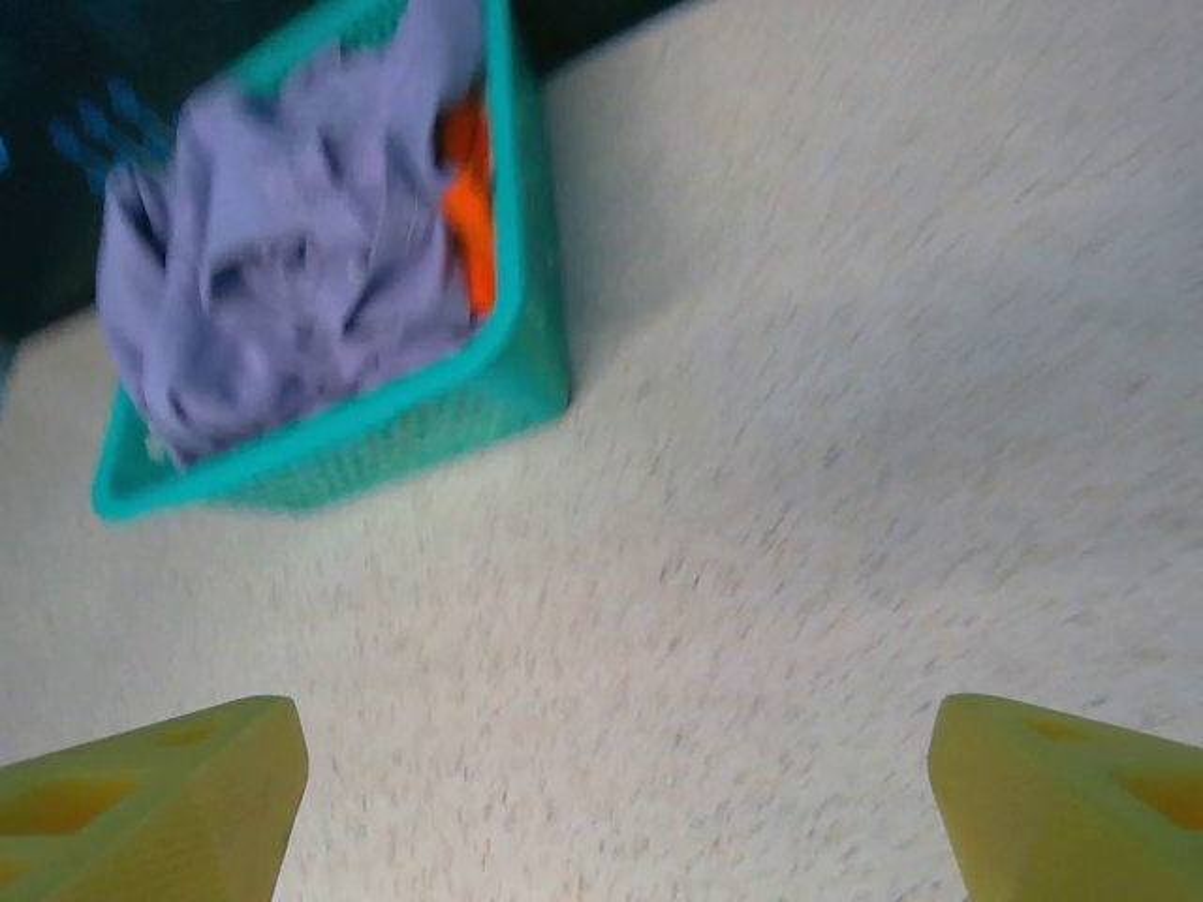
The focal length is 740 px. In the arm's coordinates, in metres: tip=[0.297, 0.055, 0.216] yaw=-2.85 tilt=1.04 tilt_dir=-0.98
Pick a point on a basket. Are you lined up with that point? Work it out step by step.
Basket: at (508, 384)
Going straight down, the gripper lands at: (882, 816)
Gap right in the picture ~ -0.118 m
Gap up in the picture ~ 0.174 m
Picture right, in the arm's axes = (cos(yaw), sin(yaw)) = (cos(-2.85), sin(-2.85)) = (-0.958, -0.287)
Picture up, in the arm's axes = (-sin(yaw), cos(yaw)) = (0.287, -0.958)
Move = gap right * picture right + gap up * picture up = -0.118 * (-0.958, -0.287) + 0.174 * (0.287, -0.958) = (0.163, -0.133) m
Goal = tip + move = (0.297, 0.055) + (0.163, -0.133) = (0.460, -0.078) m
Length of the move = sqrt(0.163**2 + (-0.133)**2) = 0.210 m
Lined up (within 0.02 m)? 0.210 >= 0.02, so no
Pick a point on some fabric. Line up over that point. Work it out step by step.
Fabric: at (282, 277)
Going straight down, the gripper lands at: (882, 816)
Gap right in the picture ~ -0.223 m
Gap up in the picture ~ 0.244 m
Picture right, in the arm's axes = (cos(yaw), sin(yaw)) = (cos(-2.85), sin(-2.85)) = (-0.958, -0.287)
Picture up, in the arm's axes = (-sin(yaw), cos(yaw)) = (0.287, -0.958)
Move = gap right * picture right + gap up * picture up = -0.223 * (-0.958, -0.287) + 0.244 * (0.287, -0.958) = (0.284, -0.170) m
Goal = tip + move = (0.297, 0.055) + (0.284, -0.170) = (0.581, -0.115) m
Length of the move = sqrt(0.284**2 + (-0.170)**2) = 0.331 m
Lined up before the move (within 0.02 m)? 0.331 >= 0.02, so no
